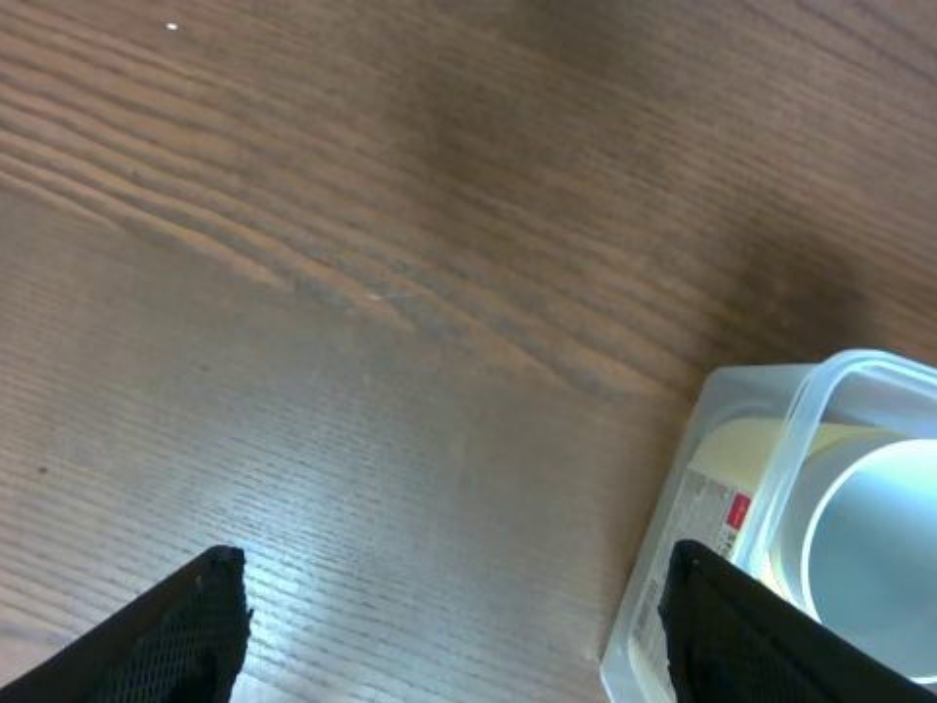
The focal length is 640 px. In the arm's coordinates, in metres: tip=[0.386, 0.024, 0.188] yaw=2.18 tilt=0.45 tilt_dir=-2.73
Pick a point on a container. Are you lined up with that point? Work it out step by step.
Container: at (774, 411)
Spot straight below the gripper: (398, 421)
Error right in the image ≈ 0.132 m
Error up in the image ≈ 0.013 m
Image right, in the arm's axes = (cos(yaw), sin(yaw)) = (cos(2.18), sin(2.18)) = (-0.572, 0.820)
Image up, in the arm's axes = (-sin(yaw), cos(yaw)) = (-0.820, -0.572)
Move = error right * image right + error up * image up = 0.132 * (-0.572, 0.820) + 0.013 * (-0.820, -0.572) = (-0.086, 0.101) m
New position = tip + move = (0.386, 0.024) + (-0.086, 0.101) = (0.300, 0.125) m
Length of the move = sqrt((-0.086)^2 + 0.101^2) = 0.133 m
Lined up (within 0.02 m)? 0.133 >= 0.02, so no
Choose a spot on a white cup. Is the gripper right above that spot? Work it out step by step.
White cup: at (908, 534)
Spot straight below the gripper: (398, 421)
Error right in the image ≈ 0.187 m
Error up in the image ≈ -0.034 m
Image right, in the arm's axes = (cos(yaw), sin(yaw)) = (cos(2.18), sin(2.18)) = (-0.572, 0.820)
Image up, in the arm's axes = (-sin(yaw), cos(yaw)) = (-0.820, -0.572)
Move = error right * image right + error up * image up = 0.187 * (-0.572, 0.820) + (-0.034) * (-0.820, -0.572) = (-0.079, 0.173) m
New position = tip + move = (0.386, 0.024) + (-0.079, 0.173) = (0.307, 0.197) m
Length of the move = sqrt((-0.079)^2 + 0.173^2) = 0.190 m
Lined up (within 0.02 m)? 0.190 >= 0.02, so no
